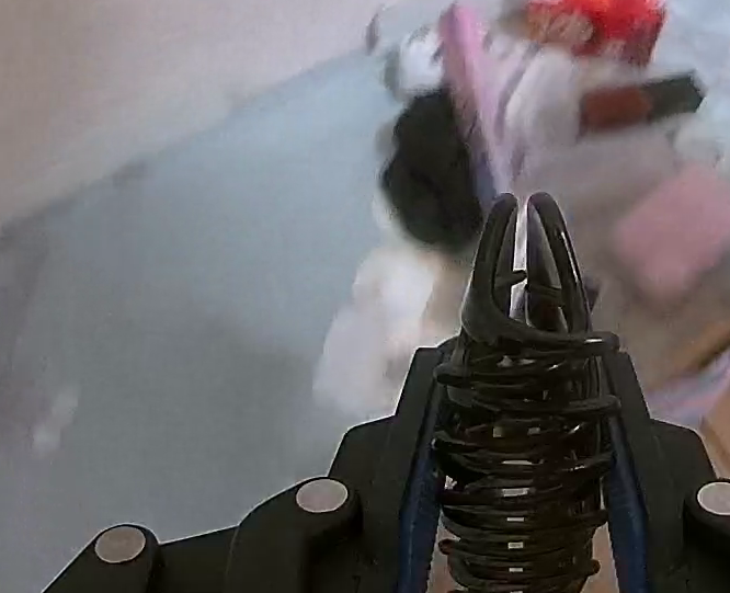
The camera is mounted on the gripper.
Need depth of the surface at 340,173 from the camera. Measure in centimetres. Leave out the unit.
39.0
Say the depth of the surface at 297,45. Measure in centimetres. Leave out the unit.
37.3
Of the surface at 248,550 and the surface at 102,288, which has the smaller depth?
surface at 248,550
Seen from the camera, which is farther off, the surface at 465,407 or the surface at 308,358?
surface at 308,358
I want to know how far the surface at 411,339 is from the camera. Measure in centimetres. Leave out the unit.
34.6
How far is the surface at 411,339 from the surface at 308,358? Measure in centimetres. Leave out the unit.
5.4
